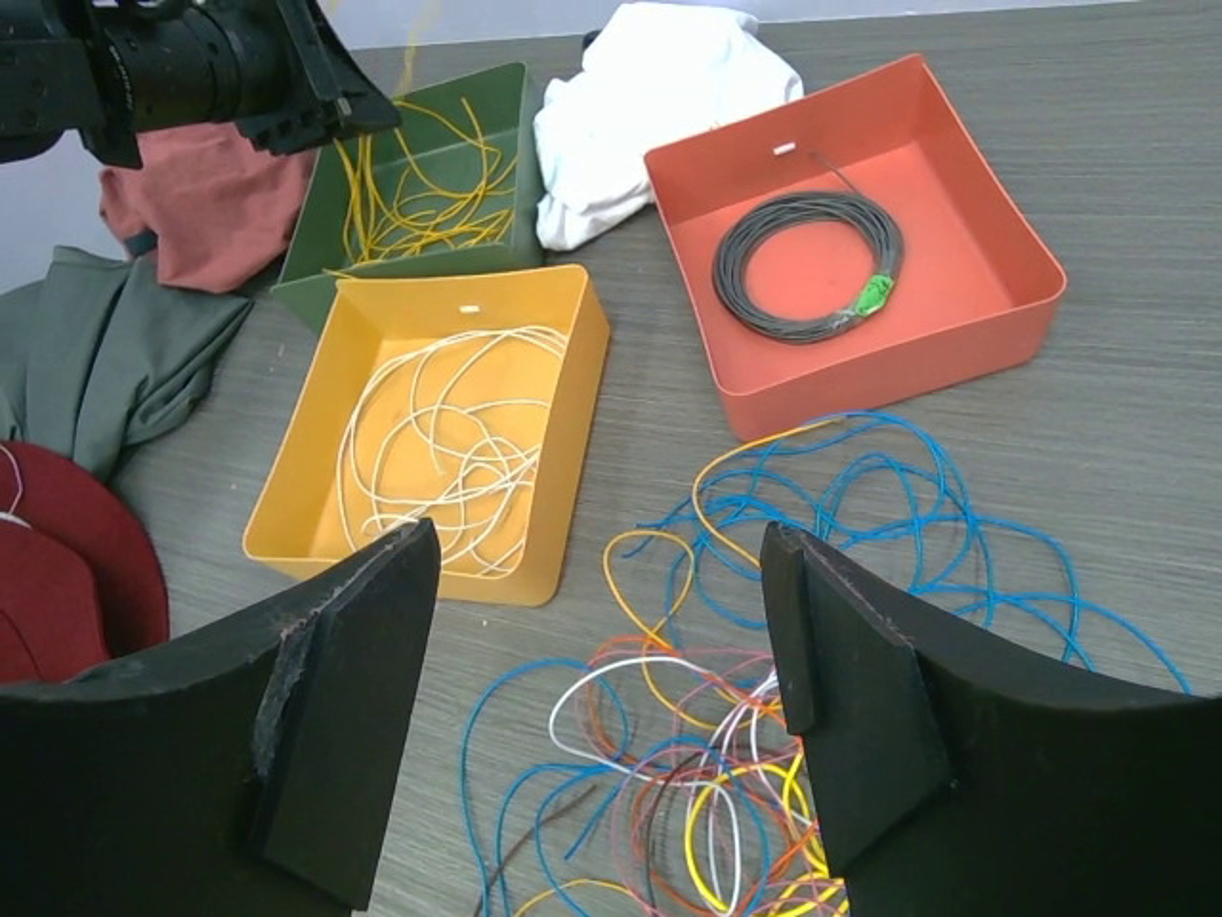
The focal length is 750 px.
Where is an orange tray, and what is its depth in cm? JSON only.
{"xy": [745, 161], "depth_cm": 49.7}
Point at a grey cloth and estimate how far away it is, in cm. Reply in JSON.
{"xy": [107, 352], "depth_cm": 56.0}
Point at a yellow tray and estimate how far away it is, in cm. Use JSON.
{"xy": [384, 319], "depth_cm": 53.2}
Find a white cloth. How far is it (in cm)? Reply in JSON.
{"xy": [669, 75], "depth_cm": 51.2}
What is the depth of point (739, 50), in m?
0.53
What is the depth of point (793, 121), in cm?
47.7
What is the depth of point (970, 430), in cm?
40.7
